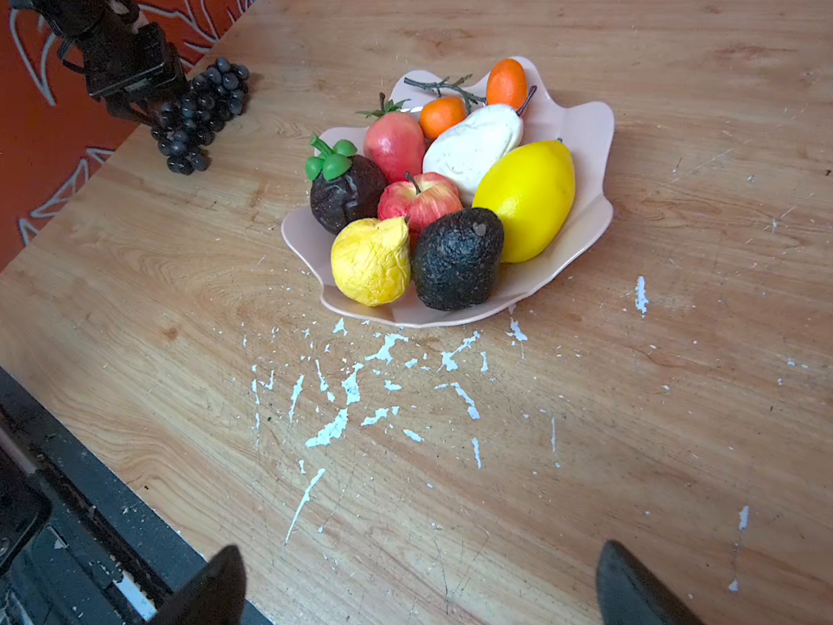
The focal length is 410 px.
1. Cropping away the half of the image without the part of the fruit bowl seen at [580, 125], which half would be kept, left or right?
right
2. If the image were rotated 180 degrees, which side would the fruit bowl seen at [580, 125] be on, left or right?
left
